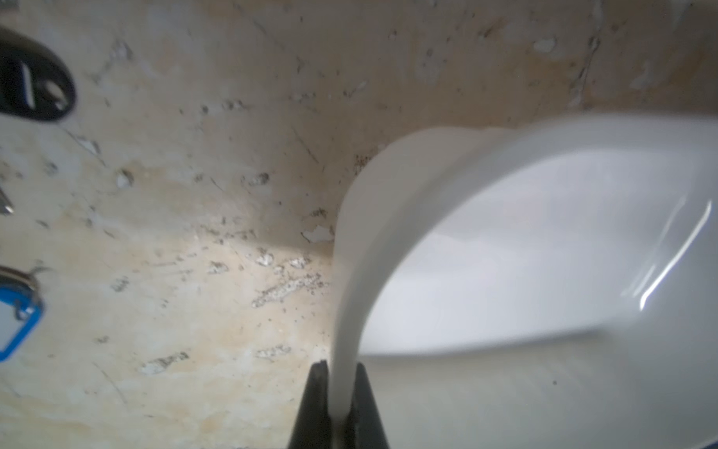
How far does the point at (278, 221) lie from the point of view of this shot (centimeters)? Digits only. 12.3
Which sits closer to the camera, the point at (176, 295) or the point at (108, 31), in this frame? point at (108, 31)
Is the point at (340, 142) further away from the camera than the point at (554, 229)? no
